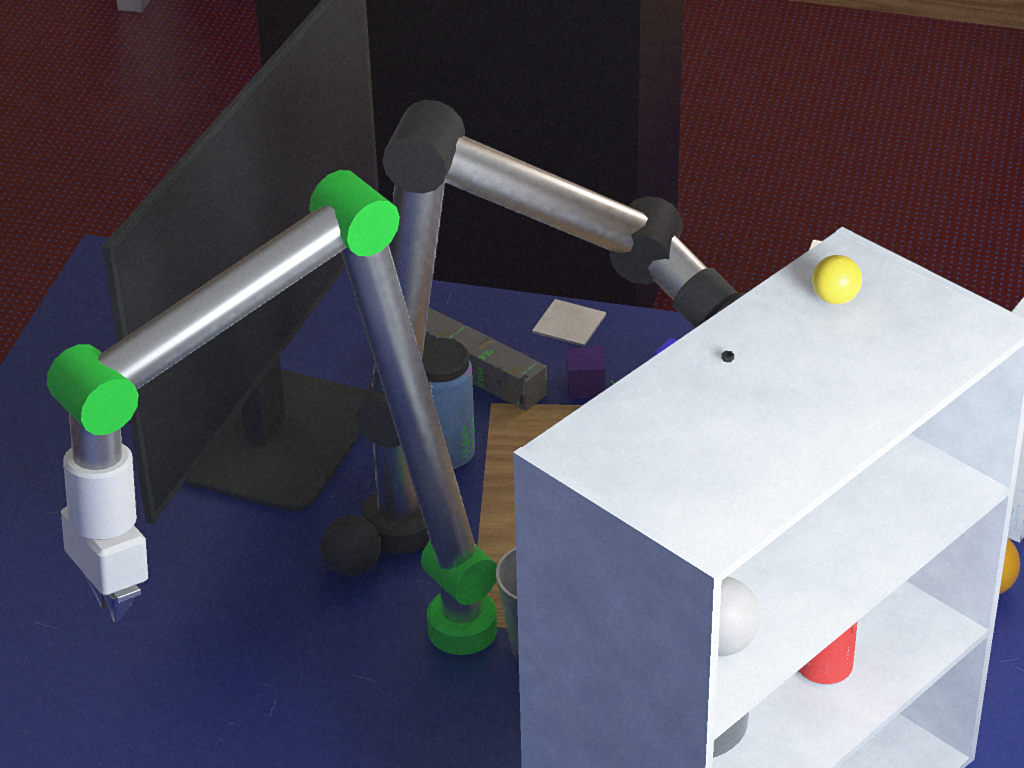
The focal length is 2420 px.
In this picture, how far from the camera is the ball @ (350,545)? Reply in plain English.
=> The ball @ (350,545) sits about 2.59 m away.
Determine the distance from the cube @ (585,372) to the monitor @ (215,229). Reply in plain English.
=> Around 0.53 m.
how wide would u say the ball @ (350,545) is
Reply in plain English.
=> I'd say 0.06 m.
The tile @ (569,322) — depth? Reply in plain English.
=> Close to 2.97 m.
